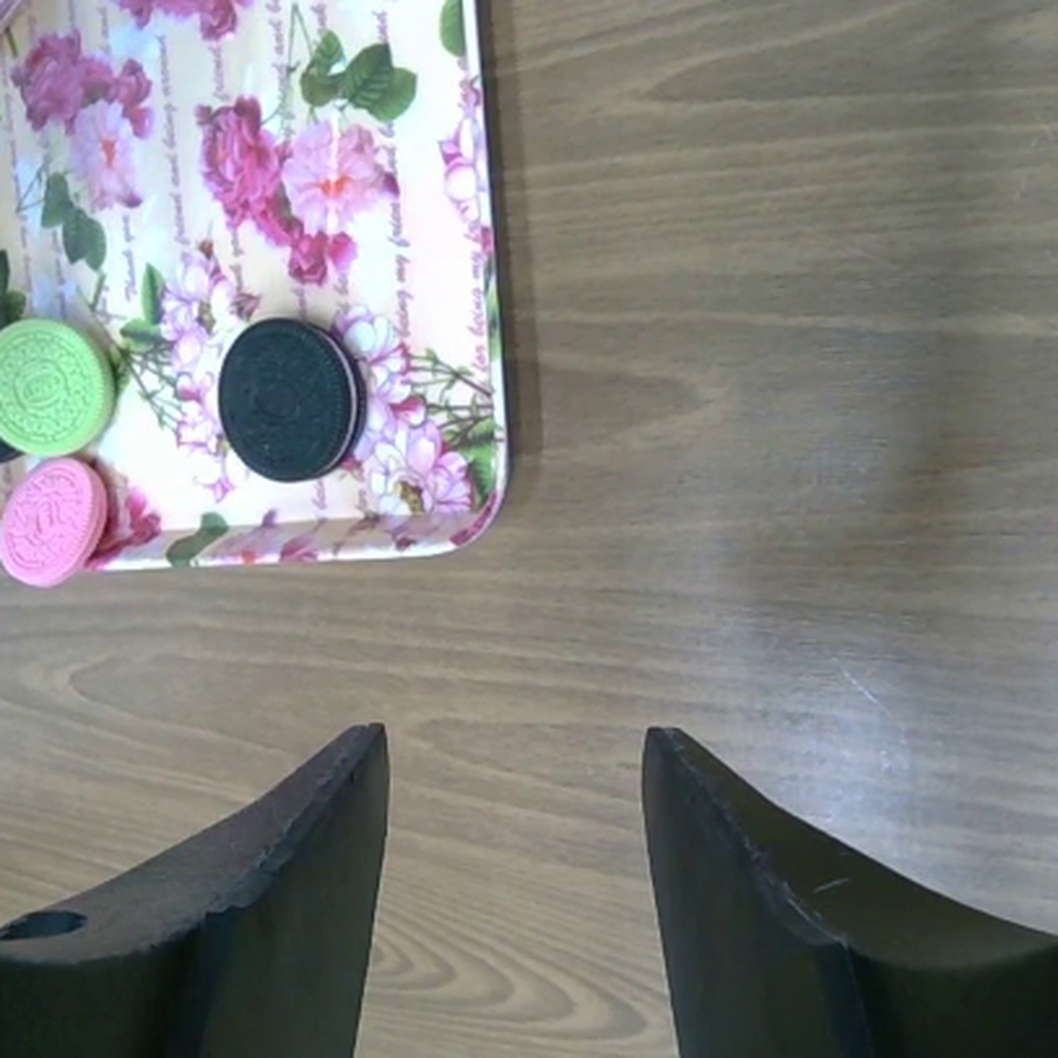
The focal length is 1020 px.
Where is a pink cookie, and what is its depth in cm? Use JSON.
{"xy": [55, 508], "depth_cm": 33.7}
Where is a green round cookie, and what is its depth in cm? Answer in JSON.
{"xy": [45, 378], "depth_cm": 32.7}
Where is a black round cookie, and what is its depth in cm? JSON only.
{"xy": [292, 409], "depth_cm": 28.6}
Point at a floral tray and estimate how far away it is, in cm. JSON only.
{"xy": [183, 157], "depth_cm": 30.5}
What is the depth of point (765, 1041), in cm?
7.9
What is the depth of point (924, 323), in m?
0.222
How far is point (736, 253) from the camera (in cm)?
23.9
